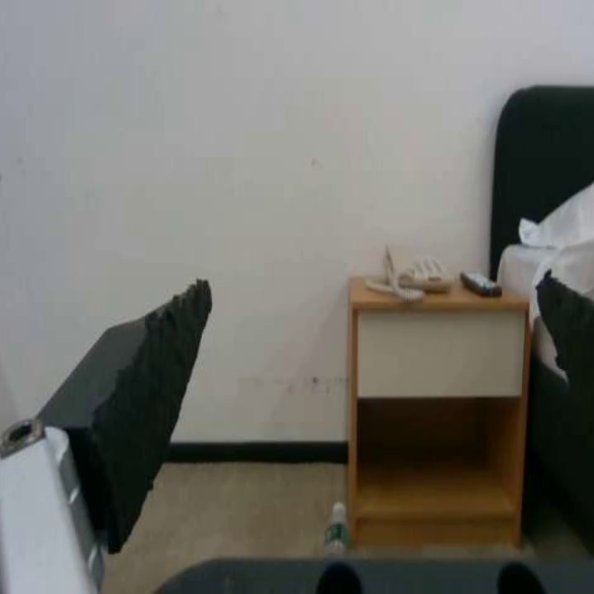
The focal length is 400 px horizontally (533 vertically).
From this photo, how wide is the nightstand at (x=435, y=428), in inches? It's about 16.5 in across.
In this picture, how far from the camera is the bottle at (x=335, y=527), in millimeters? It's 930 mm away.
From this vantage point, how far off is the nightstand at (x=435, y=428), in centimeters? 120.5 cm, roughly.
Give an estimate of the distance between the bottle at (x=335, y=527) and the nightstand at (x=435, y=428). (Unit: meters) I'd say 0.416 m.
